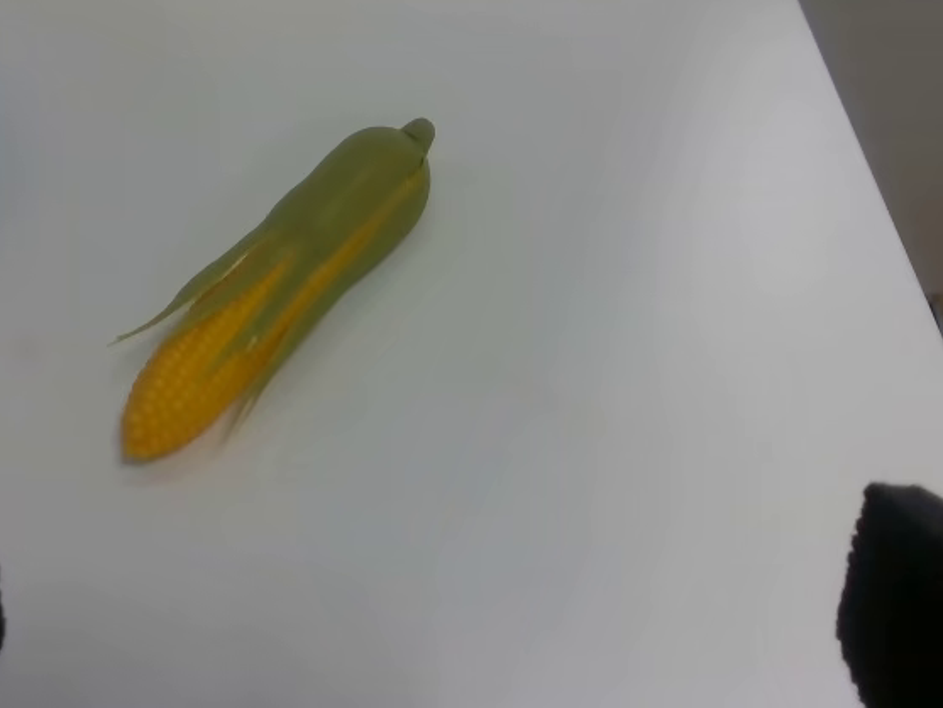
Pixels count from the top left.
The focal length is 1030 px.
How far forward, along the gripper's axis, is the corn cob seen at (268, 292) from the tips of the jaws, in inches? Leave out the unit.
11
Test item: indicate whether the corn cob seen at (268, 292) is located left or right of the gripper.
left
